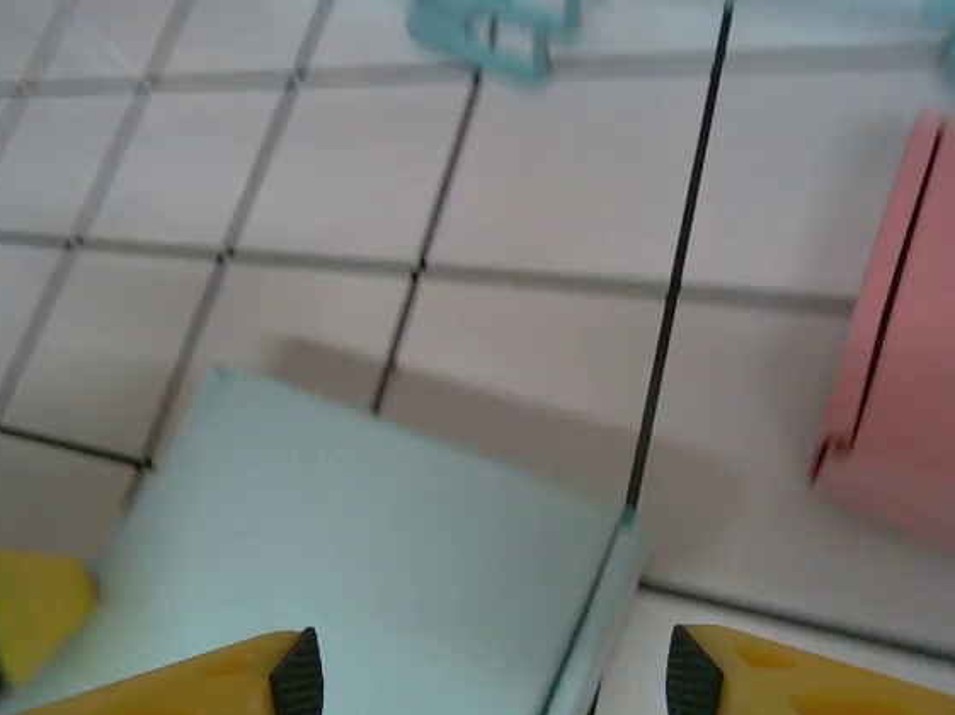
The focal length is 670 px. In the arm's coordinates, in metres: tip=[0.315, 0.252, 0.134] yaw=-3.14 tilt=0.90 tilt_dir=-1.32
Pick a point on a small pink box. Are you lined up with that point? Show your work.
Small pink box: pixel (923, 429)
Going straight down, the gripper lands at: (598, 679)
Error right in the picture ≈ 0.083 m
Error up in the picture ≈ 0.052 m
Picture right, in the arm's axes = (cos(yaw), sin(yaw)) = (cos(-3.14), sin(-3.14)) = (-1.000, -0.002)
Picture up, in the arm's axes = (-sin(yaw), cos(yaw)) = (0.002, -1.000)
Move = error right × picture right + error up × picture up = 0.083 × (-1.000, -0.002) + 0.052 × (0.002, -1.000) = (-0.083, -0.052) m
New position = tip + move = (0.315, 0.252) + (-0.083, -0.052) = (0.232, 0.200) m
Length of the move = √((-0.083)² + (-0.052)²) = 0.098 m
Lined up (within 0.02 m)? 0.098 ≥ 0.02, so no
